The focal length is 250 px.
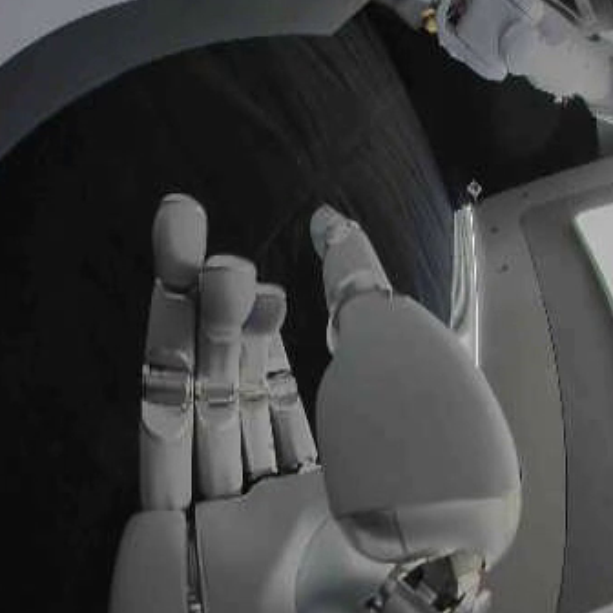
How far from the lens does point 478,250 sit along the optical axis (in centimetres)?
196.1

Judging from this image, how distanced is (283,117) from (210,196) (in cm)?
41.8

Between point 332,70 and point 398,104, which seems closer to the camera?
point 332,70

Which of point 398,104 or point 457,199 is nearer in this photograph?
point 398,104

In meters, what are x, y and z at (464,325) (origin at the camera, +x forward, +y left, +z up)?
(1.608, -1.172, -0.100)

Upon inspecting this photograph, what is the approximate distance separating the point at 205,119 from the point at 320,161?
44.5 cm

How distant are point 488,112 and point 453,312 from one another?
1689mm

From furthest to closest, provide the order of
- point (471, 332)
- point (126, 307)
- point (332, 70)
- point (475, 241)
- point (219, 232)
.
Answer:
point (475, 241)
point (471, 332)
point (332, 70)
point (219, 232)
point (126, 307)

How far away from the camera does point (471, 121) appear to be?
1.90 m

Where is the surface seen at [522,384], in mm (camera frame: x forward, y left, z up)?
(1116, -1313, -358)

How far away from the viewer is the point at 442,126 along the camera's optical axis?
210.5 centimetres

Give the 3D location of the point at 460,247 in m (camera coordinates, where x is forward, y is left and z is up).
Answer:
(2.100, -1.488, 0.485)

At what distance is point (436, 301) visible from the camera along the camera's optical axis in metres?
1.49

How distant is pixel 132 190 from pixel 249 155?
0.34 m

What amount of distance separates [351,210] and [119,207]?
791 mm

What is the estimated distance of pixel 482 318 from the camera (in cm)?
158.9

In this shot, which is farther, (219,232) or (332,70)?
(332,70)

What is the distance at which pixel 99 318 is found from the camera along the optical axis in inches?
13.76

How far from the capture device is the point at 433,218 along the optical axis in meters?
1.77

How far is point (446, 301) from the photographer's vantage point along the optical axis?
1653 mm

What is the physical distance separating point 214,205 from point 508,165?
281.3 centimetres

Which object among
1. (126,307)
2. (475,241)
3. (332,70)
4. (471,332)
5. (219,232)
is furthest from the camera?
(475,241)

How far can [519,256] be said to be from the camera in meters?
1.56
